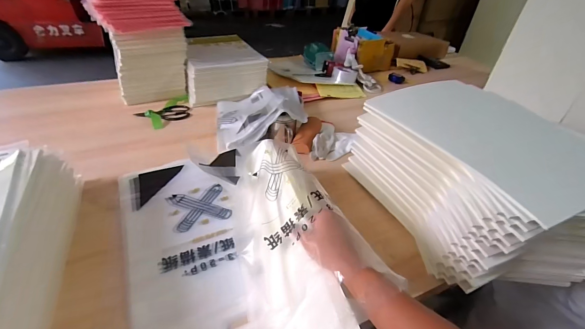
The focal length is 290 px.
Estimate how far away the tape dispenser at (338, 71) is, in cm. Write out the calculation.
Edge pixels: (316, 73), (354, 84)
Real size ≈ 17.3 cm
Size in the image = √((354 − 316)² + (84 − 73)²) = 40 px
Depth = focal length × real size / size in the image = 290 × 17.3 / 40 = 125.4 cm
